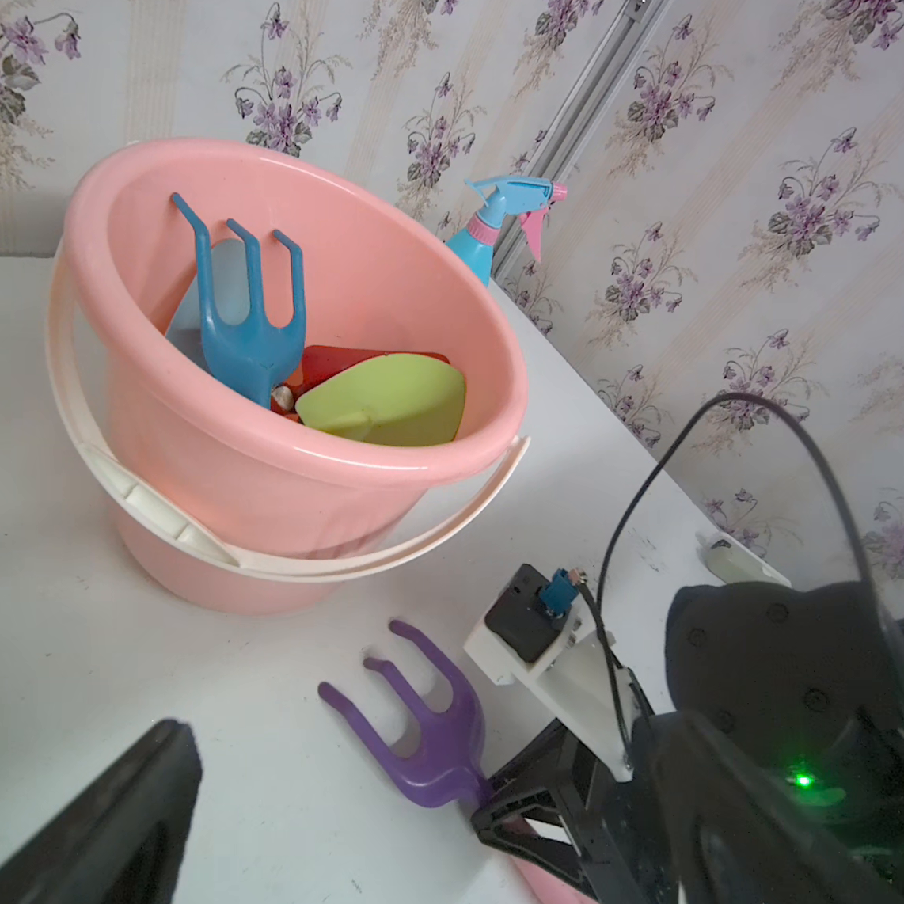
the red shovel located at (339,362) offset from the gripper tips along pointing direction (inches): 10
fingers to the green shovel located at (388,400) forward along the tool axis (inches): 9
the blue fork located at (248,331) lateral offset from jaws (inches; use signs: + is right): -4
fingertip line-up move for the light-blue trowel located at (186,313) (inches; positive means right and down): [-5, -1]
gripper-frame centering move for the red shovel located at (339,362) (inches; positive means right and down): [-2, 1]
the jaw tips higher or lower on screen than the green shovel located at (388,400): lower
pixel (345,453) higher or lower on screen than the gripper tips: higher
